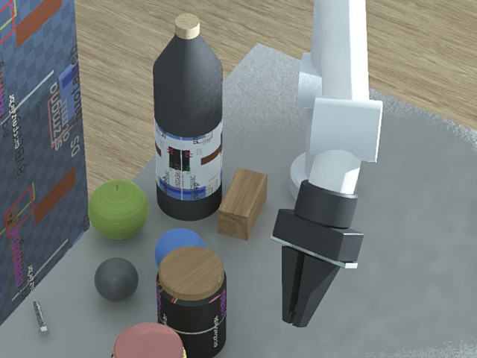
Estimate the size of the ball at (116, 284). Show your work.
True span ≈ 5.5 cm
Edge pixels: (116, 257), (116, 301)
Apparent span = 301 - 257 = 44 px
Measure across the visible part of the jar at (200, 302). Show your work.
True span ≈ 8.3 cm
Edge pixels: (157, 302), (226, 302)
Apparent span = 226 - 157 = 69 px
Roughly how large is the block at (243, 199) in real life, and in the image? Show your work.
True span ≈ 9.3 cm
Edge pixels: (228, 235), (256, 172)
Apparent span = sqrt((256 - 228)^2 + (235 - 172)^2) = 69 px
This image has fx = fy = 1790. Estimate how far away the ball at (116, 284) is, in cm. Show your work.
Distance from the camera = focal length * true span / apparent span = 1790 * 5.5 / 44 = 223.8 cm
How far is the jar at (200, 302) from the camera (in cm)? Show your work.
Distance from the camera = focal length * true span / apparent span = 1790 * 8.3 / 69 = 215.3 cm
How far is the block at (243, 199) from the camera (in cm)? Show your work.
Distance from the camera = focal length * true span / apparent span = 1790 * 9.3 / 69 = 241.3 cm
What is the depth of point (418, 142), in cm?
250.0
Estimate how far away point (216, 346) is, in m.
2.21
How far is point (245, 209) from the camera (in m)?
2.34
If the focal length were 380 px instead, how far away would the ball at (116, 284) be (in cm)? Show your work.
Distance from the camera = focal length * true span / apparent span = 380 * 5.5 / 44 = 47.5 cm
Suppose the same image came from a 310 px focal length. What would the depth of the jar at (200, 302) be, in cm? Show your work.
Distance from the camera = focal length * true span / apparent span = 310 * 8.3 / 69 = 37.3 cm
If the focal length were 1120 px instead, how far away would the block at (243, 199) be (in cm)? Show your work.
Distance from the camera = focal length * true span / apparent span = 1120 * 9.3 / 69 = 151.0 cm
